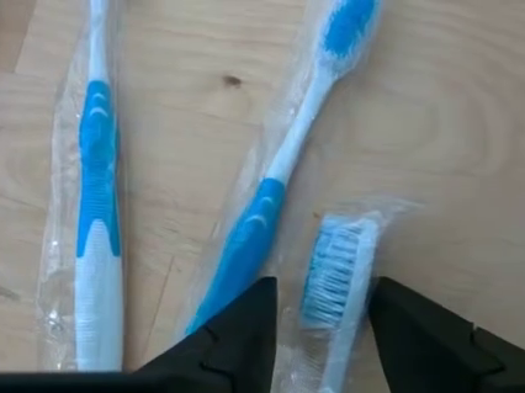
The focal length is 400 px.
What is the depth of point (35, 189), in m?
0.141
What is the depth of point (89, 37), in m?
0.143
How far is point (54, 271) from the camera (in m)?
0.135
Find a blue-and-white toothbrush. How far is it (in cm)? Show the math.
Pixel: (343, 253)
Endpoints: (301, 323), (355, 334)
Apparent span = √((355 − 301)² + (334 − 323)²) = 55 px
Real span ≈ 1.6 cm
Depth = focal length × real span ÷ apparent span = 400 × 1.6 ÷ 55 = 11.6 cm
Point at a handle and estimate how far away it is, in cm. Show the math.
Pixel: (250, 239)
Endpoints: (222, 252), (259, 270)
Apparent span = √((259 − 222)² + (270 − 252)²) = 41 px
Real span ≈ 1.2 cm
Depth = focal length × real span ÷ apparent span = 400 × 1.2 ÷ 41 = 11.7 cm
